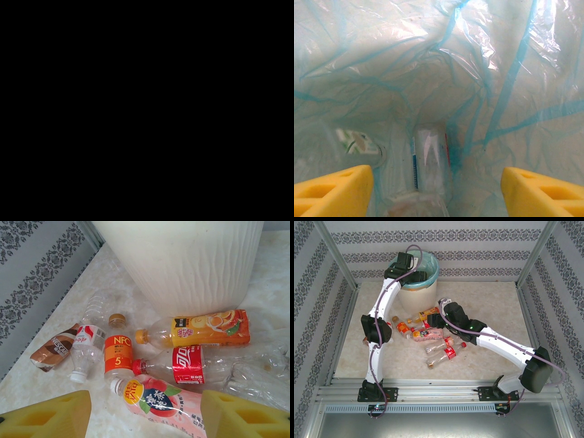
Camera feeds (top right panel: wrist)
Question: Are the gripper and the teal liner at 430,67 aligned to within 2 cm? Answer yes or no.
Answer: no

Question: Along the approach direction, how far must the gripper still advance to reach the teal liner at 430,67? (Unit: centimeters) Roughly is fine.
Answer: 12 cm

